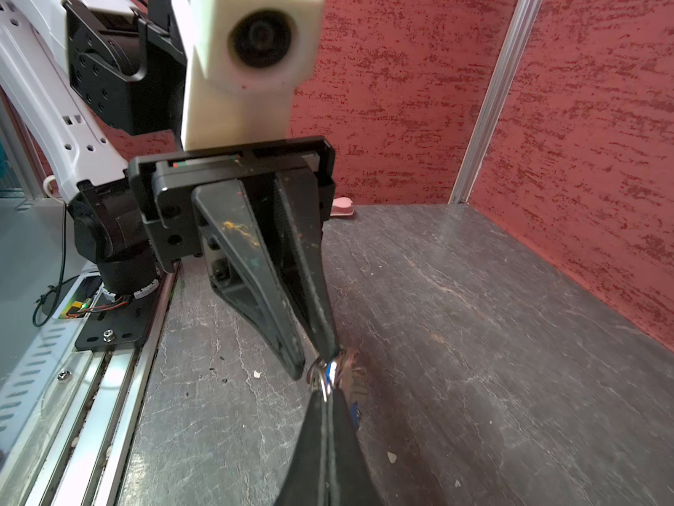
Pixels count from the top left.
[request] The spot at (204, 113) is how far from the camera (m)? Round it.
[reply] The spot at (204, 113) lies at roughly 0.13 m from the camera.
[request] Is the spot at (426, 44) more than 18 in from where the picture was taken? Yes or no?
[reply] yes
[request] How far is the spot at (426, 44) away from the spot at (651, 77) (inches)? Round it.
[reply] In the real scene, the spot at (426, 44) and the spot at (651, 77) are separated by 15 in, point to point.
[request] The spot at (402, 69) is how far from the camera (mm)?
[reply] Along the camera's viewing axis, the spot at (402, 69) is 638 mm out.
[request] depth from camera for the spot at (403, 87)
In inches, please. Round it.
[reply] Relative to the camera, the spot at (403, 87) sits at a depth of 26 in.
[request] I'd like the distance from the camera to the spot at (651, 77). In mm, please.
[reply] From the lens, the spot at (651, 77) is about 466 mm away.
